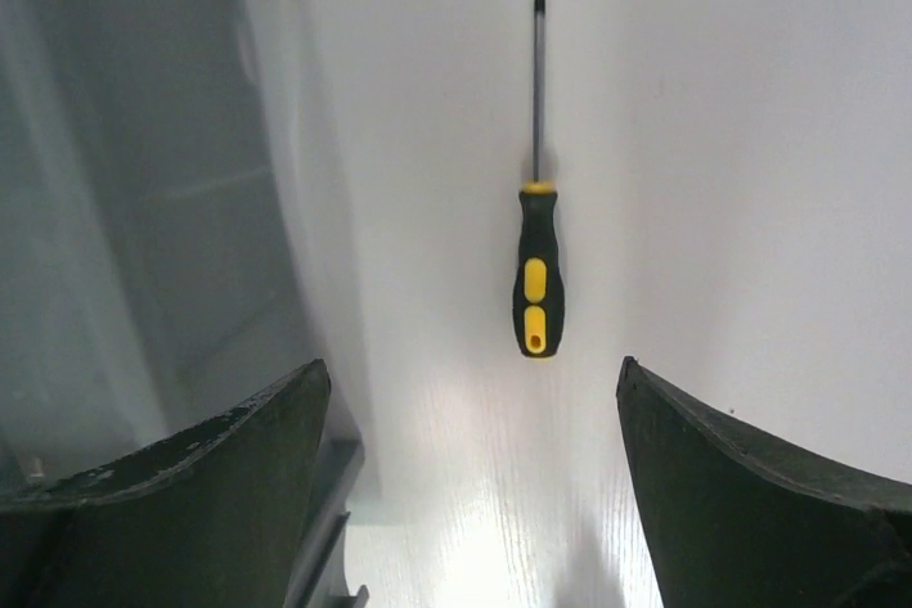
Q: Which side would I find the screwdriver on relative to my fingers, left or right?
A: The screwdriver? right.
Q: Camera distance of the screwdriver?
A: 311 mm, roughly.
